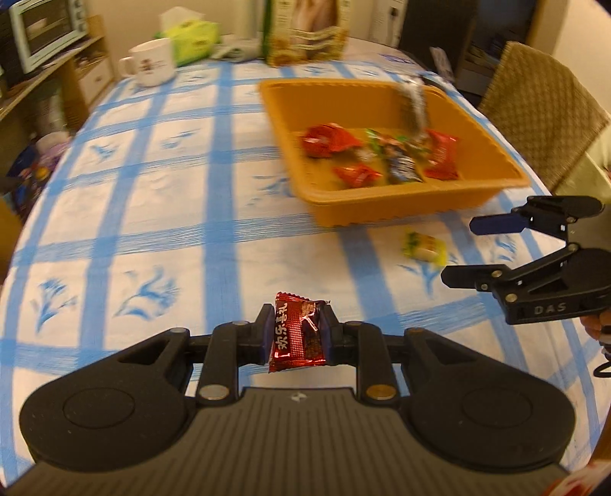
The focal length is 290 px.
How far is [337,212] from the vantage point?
23.1 cm

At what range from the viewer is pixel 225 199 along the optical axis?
0.892ft

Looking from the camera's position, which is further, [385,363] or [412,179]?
[412,179]

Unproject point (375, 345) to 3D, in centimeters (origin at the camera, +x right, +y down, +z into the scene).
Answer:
(2.4, 3.3, 8.3)

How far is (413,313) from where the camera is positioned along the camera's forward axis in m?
0.214

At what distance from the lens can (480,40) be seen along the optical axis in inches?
103.16

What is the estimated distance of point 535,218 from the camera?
18.4 centimetres

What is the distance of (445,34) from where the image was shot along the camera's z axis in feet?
2.463

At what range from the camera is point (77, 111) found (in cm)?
80.5

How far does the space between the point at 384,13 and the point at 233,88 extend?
0.905 m

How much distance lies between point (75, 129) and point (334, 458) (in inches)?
52.98

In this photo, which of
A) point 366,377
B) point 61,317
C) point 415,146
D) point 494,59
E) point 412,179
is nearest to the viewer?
point 366,377

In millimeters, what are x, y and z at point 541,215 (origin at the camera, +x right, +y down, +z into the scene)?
(209, -22, 177)

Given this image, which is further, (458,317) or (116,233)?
(116,233)

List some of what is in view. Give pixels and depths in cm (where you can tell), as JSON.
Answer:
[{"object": "green tissue pack", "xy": [194, 39], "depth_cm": 48.2}, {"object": "white mug", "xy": [151, 63], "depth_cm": 39.6}, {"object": "orange tray", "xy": [343, 213], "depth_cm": 23.5}, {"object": "dark red snack packet", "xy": [298, 336], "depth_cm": 13.8}, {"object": "candy", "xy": [424, 248], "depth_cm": 23.9}, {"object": "quilted chair", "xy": [542, 111]}]

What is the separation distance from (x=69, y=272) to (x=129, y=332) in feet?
0.330

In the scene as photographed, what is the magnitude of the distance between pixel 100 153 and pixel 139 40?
1.073 metres

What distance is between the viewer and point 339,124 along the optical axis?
0.353 meters
